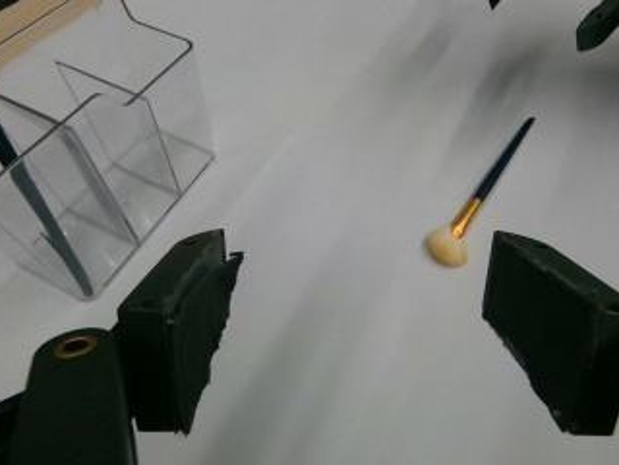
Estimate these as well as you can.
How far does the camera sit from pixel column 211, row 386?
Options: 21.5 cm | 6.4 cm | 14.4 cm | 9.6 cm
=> 21.5 cm
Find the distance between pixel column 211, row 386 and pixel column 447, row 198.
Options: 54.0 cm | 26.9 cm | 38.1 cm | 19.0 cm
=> 19.0 cm
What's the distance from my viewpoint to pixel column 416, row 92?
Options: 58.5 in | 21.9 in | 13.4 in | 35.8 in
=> 13.4 in
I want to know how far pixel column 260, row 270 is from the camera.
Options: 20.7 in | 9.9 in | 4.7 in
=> 9.9 in
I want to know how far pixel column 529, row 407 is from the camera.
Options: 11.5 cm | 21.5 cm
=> 21.5 cm
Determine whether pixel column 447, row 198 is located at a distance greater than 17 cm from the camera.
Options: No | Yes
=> Yes
